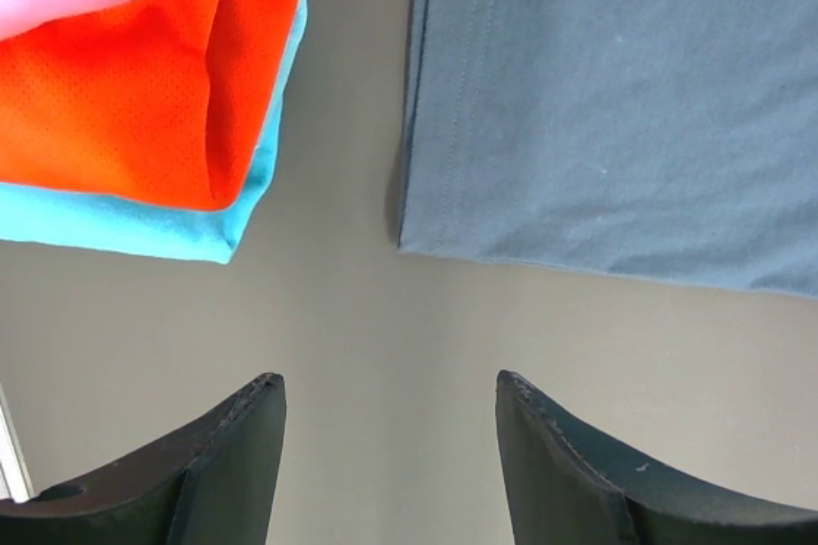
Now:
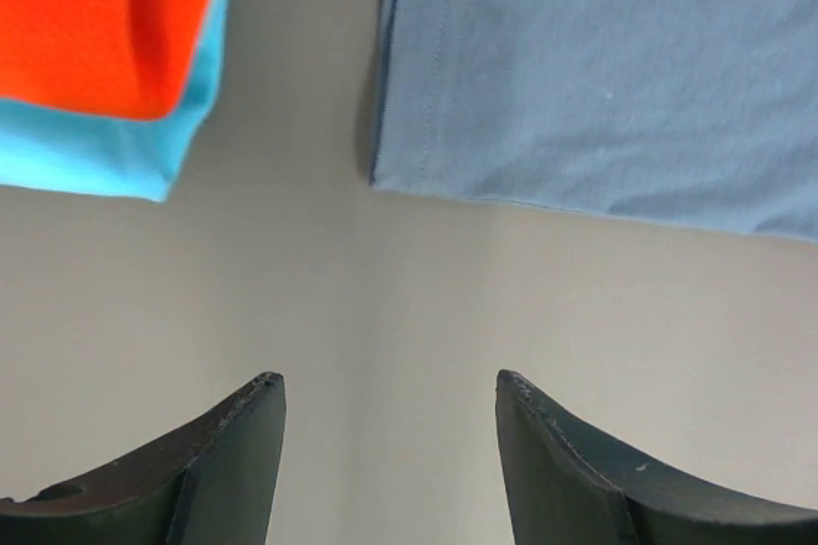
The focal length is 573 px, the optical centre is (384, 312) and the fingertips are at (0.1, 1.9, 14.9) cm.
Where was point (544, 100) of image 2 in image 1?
[545, 176]
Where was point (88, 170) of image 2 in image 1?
[171, 240]
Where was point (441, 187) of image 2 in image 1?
[458, 250]
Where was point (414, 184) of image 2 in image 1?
[434, 248]
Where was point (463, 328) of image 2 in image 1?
[485, 371]
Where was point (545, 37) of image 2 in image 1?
[544, 125]
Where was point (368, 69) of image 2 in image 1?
[395, 155]
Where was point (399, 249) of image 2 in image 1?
[424, 301]
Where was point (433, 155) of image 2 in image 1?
[449, 224]
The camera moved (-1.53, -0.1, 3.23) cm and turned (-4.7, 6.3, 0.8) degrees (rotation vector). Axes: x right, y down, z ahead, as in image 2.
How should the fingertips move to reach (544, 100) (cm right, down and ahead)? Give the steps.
Same point in image 1: (545, 176)
Lens distortion: small
Corrected for the turn = (545, 176) rotated by (4.7, -6.3, -0.8) degrees = (479, 127)
Parallax in x = 479 − 544 = -65 px
Pixels from centre = 479 − 384 = 95 px
Depth = (focal length × move right − pixels from centre × move ahead) ÷ parallax = (573 × (-1.53) − 95 × 3.23) ÷ (-65) = (-876.69 − 306.85) ÷ (-65) = -1183.54 ÷ (-65) = 18.2 cm
Right of the camera = (x − centre x) × depth ÷ focal length = (544 − 384) × 18.2 ÷ 573 = 5.1 cm
Down from the camera = (y − centre y) × depth ÷ focal length = (100 − 312) × 18.2 ÷ 573 = -6.7 cm
Offset = (right, down, depth) − fingertips = (5.1, -6.7, 18.2) − (0.1, 1.9, 14.9) = (5.0, -8.6, 3.3) cm
Between the fingers? no
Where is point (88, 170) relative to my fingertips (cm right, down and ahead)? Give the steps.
Same point in image 1: (171, 240)
Lens distortion: small, but the point shifts too little to triangulate reliably
Depth by eye ≈ 15.4 cm
Right of the camera ≈ -8.1 cm
Down from the camera ≈ -3.9 cm
Offset = (right, down, depth) − fingertips = (-8.1, -3.9, 15.4) − (0.1, 1.9, 14.9) = (-8.2, -5.8, 0.5) cm
Between the fingers? no
